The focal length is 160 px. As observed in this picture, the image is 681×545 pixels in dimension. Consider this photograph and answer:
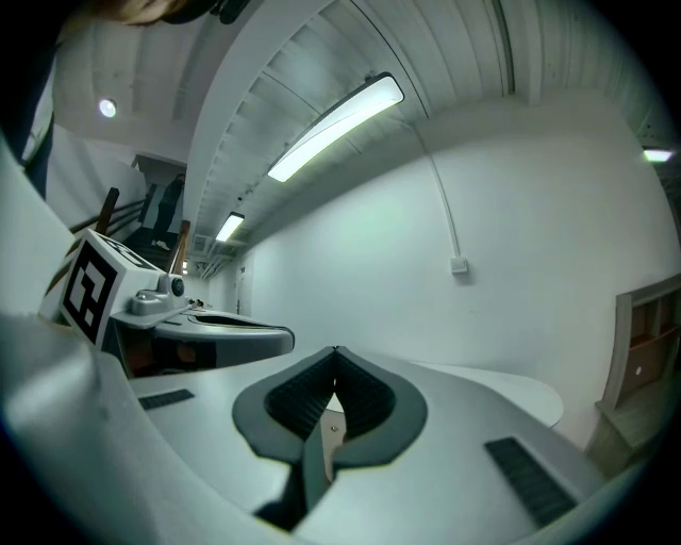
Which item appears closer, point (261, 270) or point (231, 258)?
point (261, 270)

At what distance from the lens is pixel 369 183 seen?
1.27 metres

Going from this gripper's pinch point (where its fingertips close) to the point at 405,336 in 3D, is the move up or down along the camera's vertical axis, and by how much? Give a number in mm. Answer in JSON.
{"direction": "down", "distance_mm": 384}

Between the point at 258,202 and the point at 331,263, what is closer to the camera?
the point at 331,263

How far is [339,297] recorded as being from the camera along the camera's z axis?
133.6 cm

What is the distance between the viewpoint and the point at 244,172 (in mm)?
1532

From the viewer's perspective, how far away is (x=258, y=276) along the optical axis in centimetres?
256.5

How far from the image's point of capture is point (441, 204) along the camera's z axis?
88.2 cm

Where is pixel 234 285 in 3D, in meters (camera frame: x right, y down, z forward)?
(-2.570, 0.420, 3.535)

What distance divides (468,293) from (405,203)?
2.329 feet

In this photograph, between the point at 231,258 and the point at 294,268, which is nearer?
the point at 294,268

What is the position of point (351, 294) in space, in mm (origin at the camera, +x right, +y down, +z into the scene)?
(100, 204, 1263)

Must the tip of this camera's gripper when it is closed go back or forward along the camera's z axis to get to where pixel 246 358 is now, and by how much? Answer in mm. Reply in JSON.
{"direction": "back", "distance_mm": 26}

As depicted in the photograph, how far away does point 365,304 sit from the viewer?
1.17m

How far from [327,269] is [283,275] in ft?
2.60

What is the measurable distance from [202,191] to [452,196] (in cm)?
240.6

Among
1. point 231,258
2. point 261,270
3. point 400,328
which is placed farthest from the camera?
point 231,258

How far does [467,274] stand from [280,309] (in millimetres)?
1967

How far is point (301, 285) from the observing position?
1705 millimetres

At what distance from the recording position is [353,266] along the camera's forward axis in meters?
1.28

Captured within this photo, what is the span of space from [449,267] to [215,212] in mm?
3199

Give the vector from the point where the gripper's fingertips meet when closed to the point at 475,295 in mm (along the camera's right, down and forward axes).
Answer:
(747, 92, 608)

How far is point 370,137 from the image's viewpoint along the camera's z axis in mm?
1207

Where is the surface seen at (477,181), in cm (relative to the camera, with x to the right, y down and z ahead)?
(84.5, -53.5, 72.9)

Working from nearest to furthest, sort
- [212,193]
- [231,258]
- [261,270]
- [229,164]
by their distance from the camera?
[229,164]
[212,193]
[261,270]
[231,258]

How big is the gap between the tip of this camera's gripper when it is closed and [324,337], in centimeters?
143.0

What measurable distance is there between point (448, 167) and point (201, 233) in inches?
158.18
